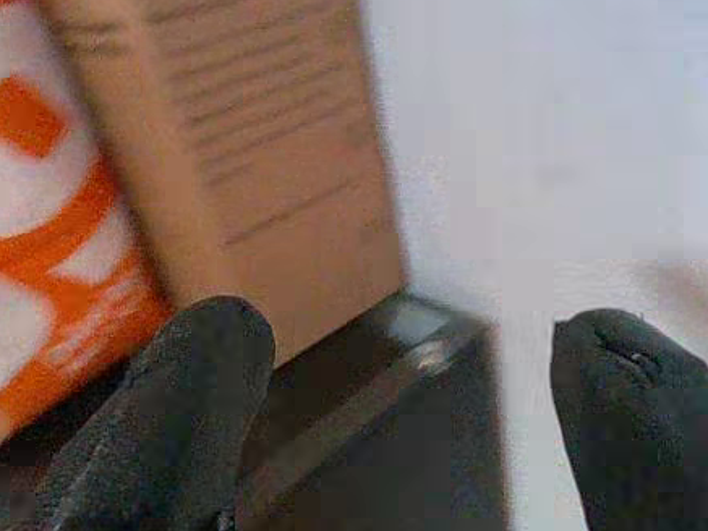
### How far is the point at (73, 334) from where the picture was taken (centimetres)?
51.9 centimetres.

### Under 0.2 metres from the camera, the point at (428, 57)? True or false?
False.

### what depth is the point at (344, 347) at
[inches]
21.7 inches.

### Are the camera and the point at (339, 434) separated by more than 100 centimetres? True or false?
False.

